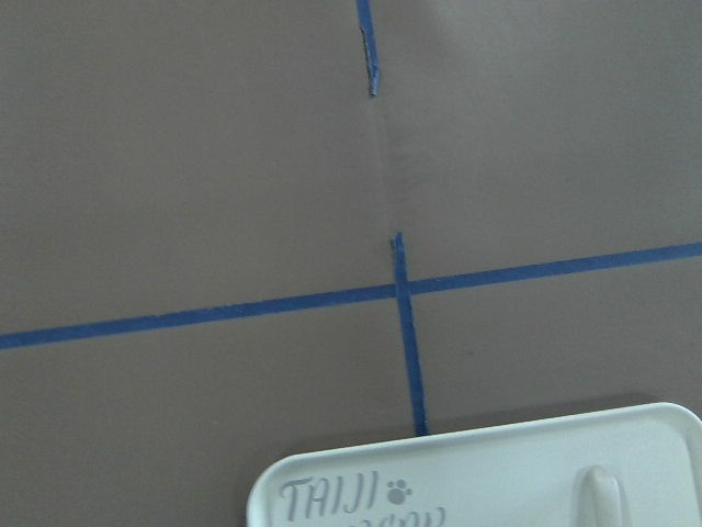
Farther one, the surface at [444, 472] or the surface at [495, 58]?
A) the surface at [495, 58]
B) the surface at [444, 472]
A) the surface at [495, 58]
Depth estimate for the surface at [44, 133], please.
A) 14.1 in
B) 27.8 in
A) 14.1 in
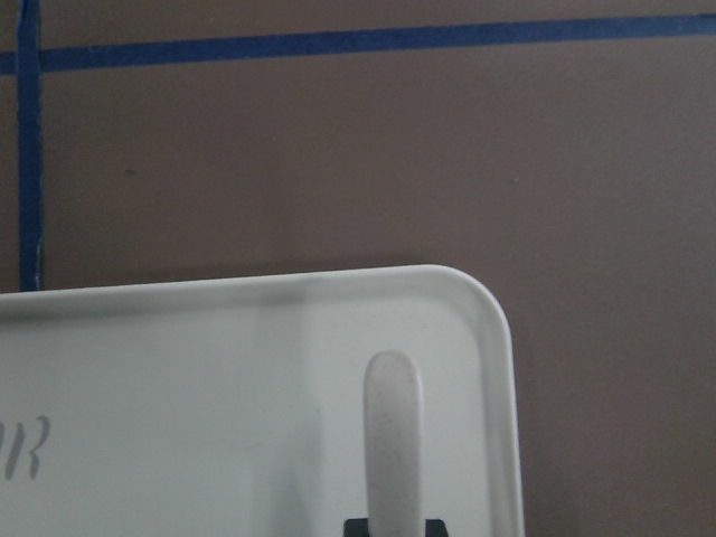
Depth estimate for the surface at [354, 73], please.
A) 9.0 in
B) 13.1 in
C) 19.2 in
D) 6.1 in
A) 9.0 in
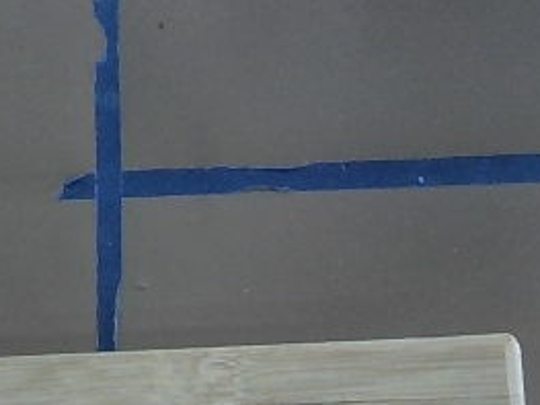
Depth estimate for the surface at [446, 284], please.
A) 6.7 in
B) 12.7 in
C) 3.6 in
B) 12.7 in
